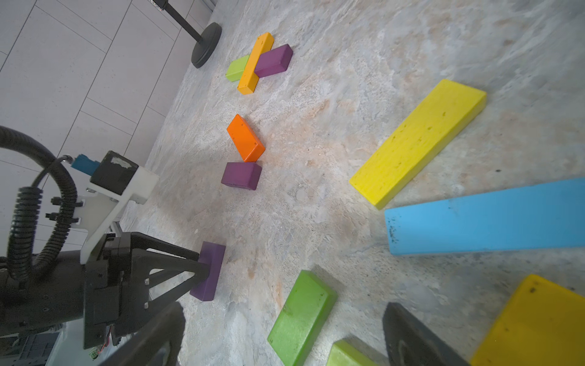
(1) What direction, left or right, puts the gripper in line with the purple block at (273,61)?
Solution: Left
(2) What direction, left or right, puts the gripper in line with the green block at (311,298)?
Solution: Right
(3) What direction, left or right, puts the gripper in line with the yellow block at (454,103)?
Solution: Right
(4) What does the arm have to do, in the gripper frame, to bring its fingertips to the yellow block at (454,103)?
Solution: 0.110 m to the right, 0.077 m up, 0.083 m forward
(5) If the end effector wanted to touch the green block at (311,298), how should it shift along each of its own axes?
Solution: 0.021 m to the right, 0.048 m down, 0.045 m forward
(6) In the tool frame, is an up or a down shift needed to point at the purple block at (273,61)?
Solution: Up
